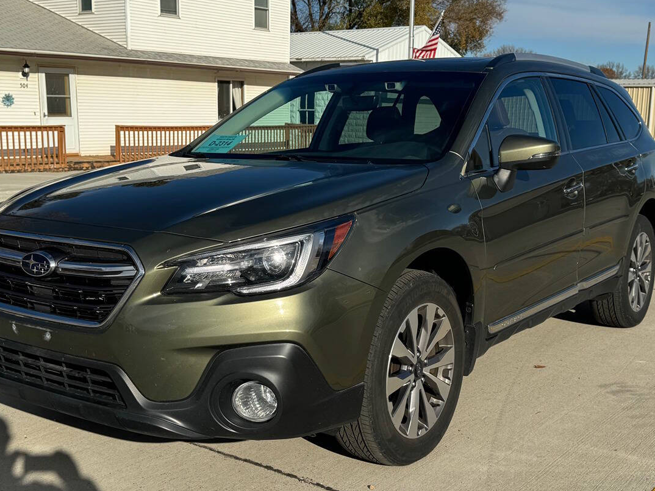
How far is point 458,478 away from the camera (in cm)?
356

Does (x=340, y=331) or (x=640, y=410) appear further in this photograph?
(x=640, y=410)

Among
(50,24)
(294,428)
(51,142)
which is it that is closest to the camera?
(294,428)

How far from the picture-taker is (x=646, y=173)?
228 inches

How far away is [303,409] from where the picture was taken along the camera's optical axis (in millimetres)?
3109

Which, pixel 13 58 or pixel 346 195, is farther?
pixel 13 58

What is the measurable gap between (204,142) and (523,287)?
6.90 ft

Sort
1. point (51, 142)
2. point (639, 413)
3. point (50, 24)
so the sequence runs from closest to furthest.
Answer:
point (639, 413) < point (51, 142) < point (50, 24)

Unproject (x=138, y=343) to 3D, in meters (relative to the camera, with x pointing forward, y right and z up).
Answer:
(3.06, -0.70, -0.36)

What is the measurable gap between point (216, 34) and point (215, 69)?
1.19 m

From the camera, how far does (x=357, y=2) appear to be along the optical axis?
167 ft

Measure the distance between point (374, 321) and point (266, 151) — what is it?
5.28 ft

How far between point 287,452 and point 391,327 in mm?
889

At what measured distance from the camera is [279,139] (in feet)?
15.5

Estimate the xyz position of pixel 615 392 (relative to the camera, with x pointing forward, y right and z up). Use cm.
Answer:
(467, 163, -84)

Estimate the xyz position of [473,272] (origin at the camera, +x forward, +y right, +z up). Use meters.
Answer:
(3.92, 0.69, -0.13)

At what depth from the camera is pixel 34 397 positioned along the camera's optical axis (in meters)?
3.31

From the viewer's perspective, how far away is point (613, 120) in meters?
5.70

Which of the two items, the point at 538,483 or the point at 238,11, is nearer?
the point at 538,483

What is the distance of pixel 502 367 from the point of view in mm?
5115

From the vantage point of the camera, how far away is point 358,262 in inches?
127

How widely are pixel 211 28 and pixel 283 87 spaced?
77.3 ft

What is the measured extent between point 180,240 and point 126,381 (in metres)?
0.57
